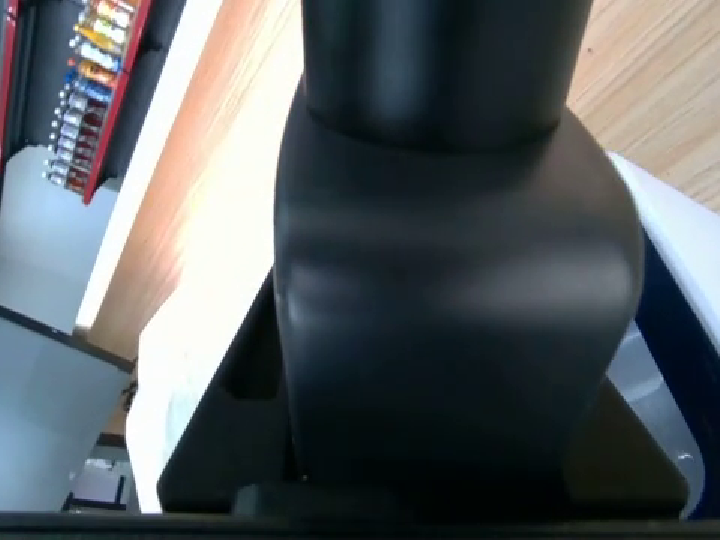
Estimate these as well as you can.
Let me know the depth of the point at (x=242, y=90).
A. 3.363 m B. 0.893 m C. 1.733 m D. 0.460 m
D. 0.460 m
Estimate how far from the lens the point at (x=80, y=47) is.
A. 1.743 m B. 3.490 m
A. 1.743 m
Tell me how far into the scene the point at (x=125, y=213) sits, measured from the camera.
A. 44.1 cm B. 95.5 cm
A. 44.1 cm
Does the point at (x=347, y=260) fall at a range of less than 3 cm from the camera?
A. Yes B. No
B. No
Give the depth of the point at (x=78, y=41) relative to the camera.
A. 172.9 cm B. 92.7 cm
A. 172.9 cm
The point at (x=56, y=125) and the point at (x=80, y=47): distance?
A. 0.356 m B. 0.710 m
A. 0.356 m
